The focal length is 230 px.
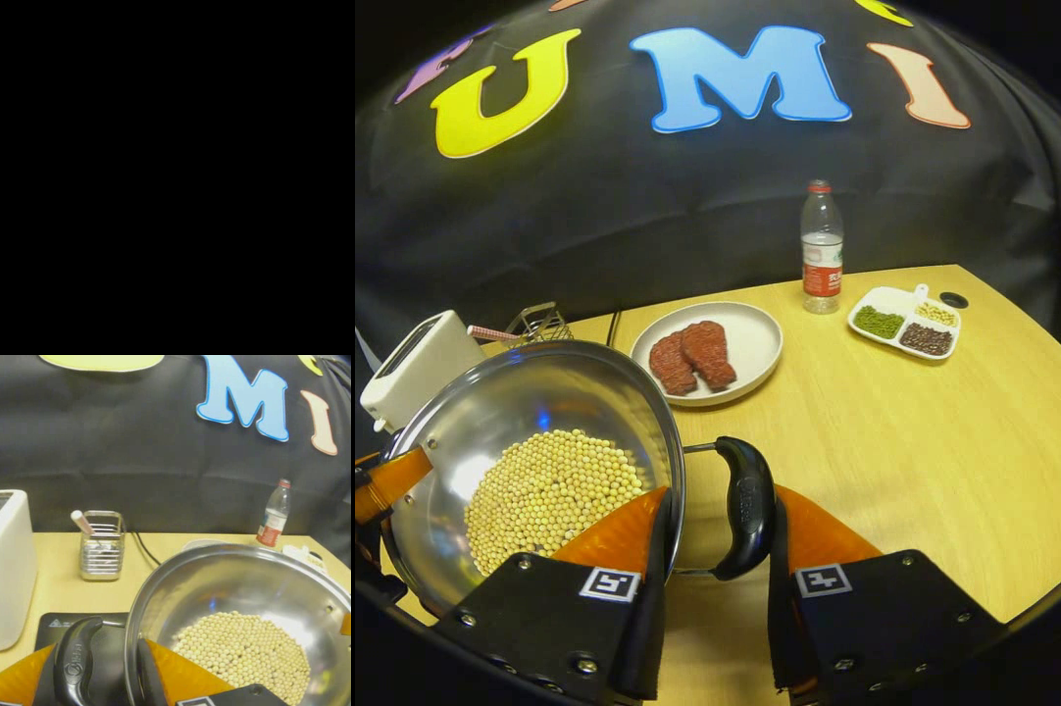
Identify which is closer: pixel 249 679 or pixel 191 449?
pixel 249 679

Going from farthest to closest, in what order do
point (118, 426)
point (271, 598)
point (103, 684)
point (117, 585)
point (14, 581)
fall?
1. point (118, 426)
2. point (117, 585)
3. point (271, 598)
4. point (14, 581)
5. point (103, 684)

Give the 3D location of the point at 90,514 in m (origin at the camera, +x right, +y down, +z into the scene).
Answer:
(-0.166, -0.037, 0.426)

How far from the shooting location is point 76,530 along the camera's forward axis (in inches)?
21.33

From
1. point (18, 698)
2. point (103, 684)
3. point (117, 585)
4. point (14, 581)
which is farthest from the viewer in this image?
point (117, 585)

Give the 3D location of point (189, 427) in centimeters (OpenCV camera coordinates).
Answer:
(5.3, -28.1, 50.8)

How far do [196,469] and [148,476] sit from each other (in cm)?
12.8

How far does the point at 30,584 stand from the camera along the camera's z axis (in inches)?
11.83

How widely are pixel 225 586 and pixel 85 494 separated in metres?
0.393

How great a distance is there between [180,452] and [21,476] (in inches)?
14.91

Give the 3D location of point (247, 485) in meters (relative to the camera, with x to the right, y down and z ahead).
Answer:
(0.226, -0.151, 0.659)

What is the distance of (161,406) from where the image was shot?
1.514 ft

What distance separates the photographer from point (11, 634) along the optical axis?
199 millimetres

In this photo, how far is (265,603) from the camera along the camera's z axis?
11.18 inches

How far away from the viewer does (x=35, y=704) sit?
0.051 m

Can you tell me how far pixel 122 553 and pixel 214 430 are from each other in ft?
1.377

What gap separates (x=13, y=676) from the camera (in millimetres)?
67

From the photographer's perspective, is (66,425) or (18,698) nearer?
(18,698)

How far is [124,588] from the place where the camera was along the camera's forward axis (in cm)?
39.4

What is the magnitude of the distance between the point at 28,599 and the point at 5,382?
0.508m

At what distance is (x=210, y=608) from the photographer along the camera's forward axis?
0.262m

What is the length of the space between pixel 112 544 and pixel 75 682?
0.332 m

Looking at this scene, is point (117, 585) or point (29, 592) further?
point (117, 585)
